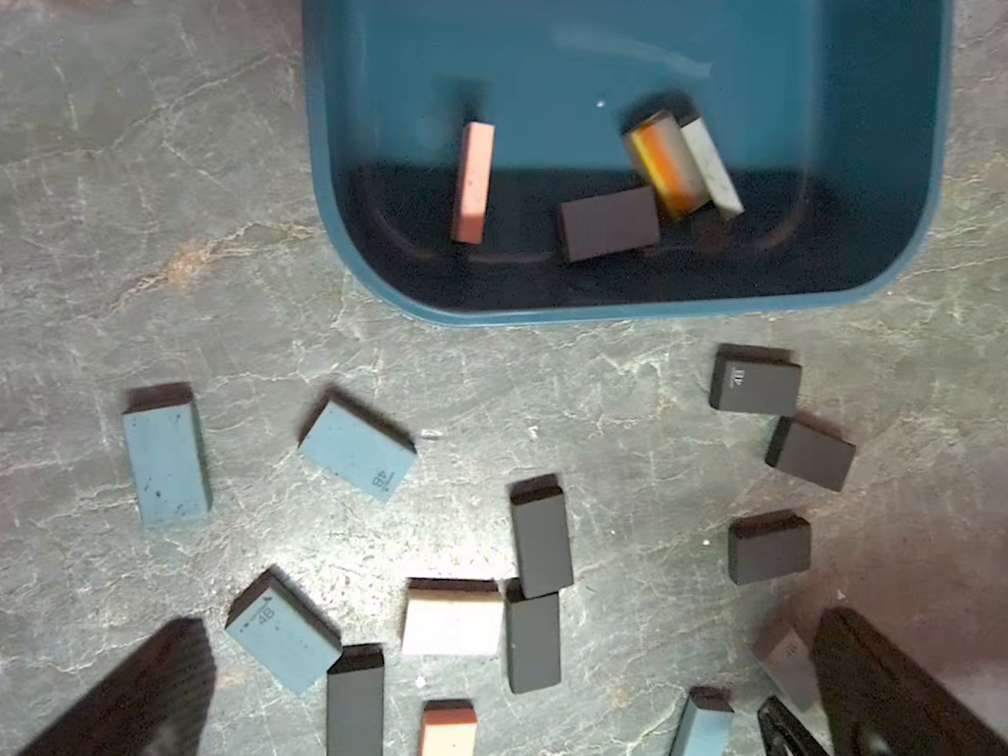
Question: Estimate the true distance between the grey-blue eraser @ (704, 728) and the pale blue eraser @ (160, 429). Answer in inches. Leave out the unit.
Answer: 11.8

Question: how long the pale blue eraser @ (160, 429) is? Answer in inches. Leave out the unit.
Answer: 1.7

